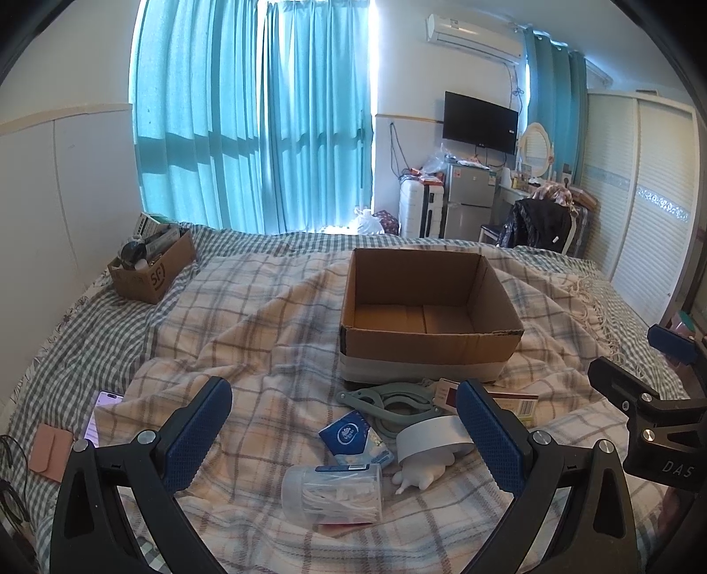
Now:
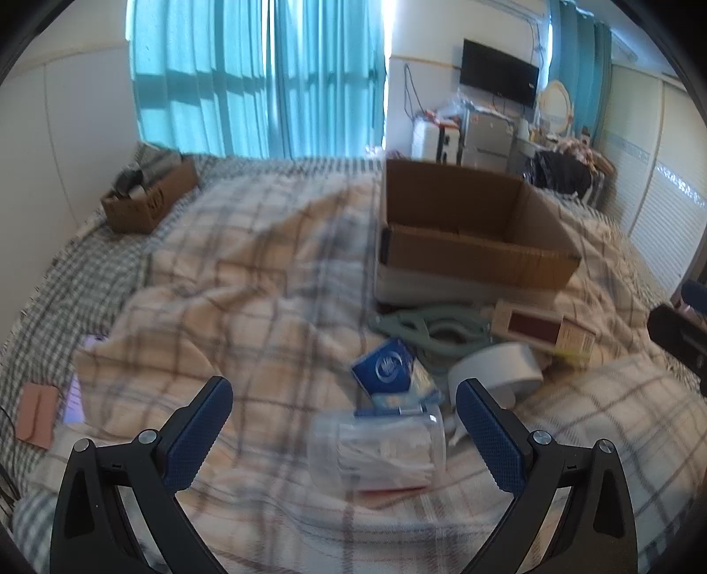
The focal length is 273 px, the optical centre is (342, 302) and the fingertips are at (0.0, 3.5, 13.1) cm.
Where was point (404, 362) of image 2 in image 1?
[360, 430]
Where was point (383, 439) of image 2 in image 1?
[338, 487]
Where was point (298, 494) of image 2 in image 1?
[274, 523]
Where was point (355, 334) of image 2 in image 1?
[324, 407]
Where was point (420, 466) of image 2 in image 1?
[366, 508]
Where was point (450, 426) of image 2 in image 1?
[397, 479]
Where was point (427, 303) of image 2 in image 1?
[384, 381]
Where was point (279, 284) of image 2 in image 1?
[265, 362]
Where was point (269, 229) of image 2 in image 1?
[256, 314]
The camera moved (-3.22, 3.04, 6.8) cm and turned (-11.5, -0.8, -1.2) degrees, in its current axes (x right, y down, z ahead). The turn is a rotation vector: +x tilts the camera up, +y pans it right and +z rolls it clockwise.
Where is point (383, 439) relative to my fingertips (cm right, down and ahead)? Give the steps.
Match in image 1: (338, 487)
Lens distortion: too large to triangulate
Depth by eye ≈ 16.4 cm
Right of the camera ≈ 2.7 cm
Down from the camera ≈ 9.1 cm
From the fingertips = (right, down, depth) - fingertips = (2.7, 9.1, 16.4) - (0.0, 3.5, 13.1) = (2.7, 5.6, 3.3) cm
Between the fingers? no
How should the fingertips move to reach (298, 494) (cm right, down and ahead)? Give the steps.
Match in image 1: (274, 523)
Lens distortion: too large to triangulate
Depth by eye ≈ 14.6 cm
Right of the camera ≈ -2.9 cm
Down from the camera ≈ 12.7 cm
From the fingertips = (right, down, depth) - fingertips = (-2.9, 12.7, 14.6) - (0.0, 3.5, 13.1) = (-2.9, 9.2, 1.5) cm
Between the fingers? no
